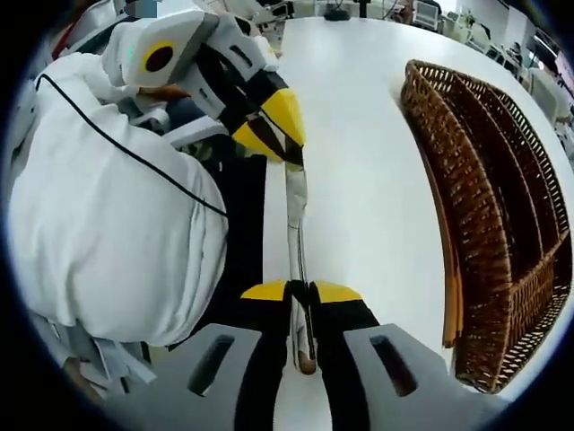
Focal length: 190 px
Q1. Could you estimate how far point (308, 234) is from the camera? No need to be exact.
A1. 14 cm

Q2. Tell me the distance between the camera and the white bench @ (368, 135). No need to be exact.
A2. 17 cm

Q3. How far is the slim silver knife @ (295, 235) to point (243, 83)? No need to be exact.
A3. 12 cm

